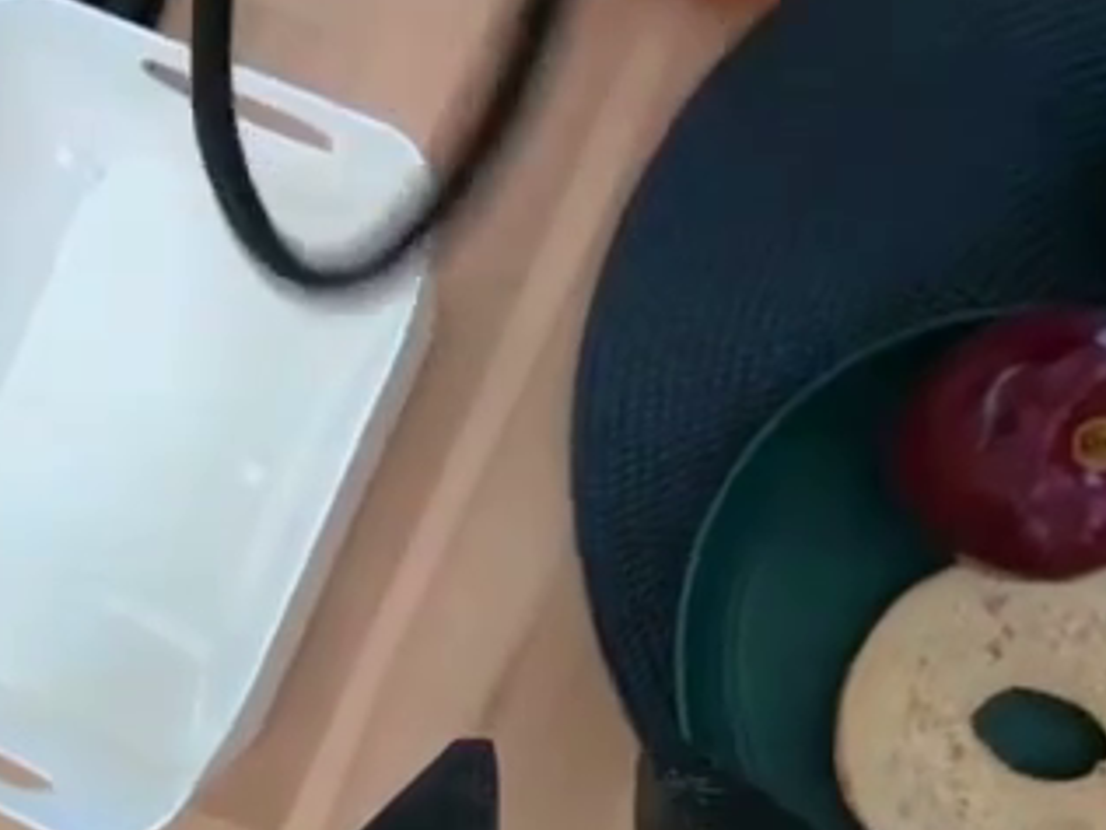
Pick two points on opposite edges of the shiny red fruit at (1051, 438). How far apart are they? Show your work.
Physical span ≈ 6.4 cm
Endpoints: (1051, 309), (1051, 576)
Span in the image = 576 - 309 = 267 px
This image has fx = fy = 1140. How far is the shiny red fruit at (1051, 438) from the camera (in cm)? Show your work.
Depth = focal length * physical span / span in the image = 1140 * 6.4 / 267 = 27.3 cm
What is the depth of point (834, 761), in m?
0.325
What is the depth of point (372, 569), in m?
0.358
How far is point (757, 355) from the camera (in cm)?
34.6
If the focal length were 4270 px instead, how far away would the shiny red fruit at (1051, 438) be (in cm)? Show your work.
Depth = focal length * physical span / span in the image = 4270 * 6.4 / 267 = 102.4 cm
